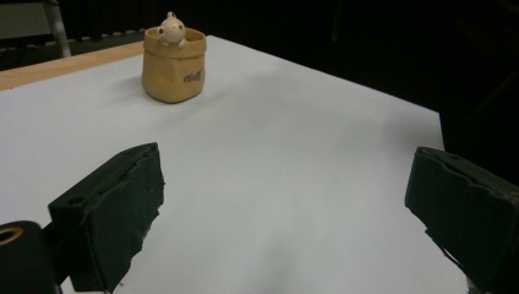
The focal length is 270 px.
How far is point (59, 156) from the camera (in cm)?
24.2
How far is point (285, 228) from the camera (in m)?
0.223
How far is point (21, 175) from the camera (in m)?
0.218
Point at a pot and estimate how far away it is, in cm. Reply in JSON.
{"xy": [174, 65], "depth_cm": 32.0}
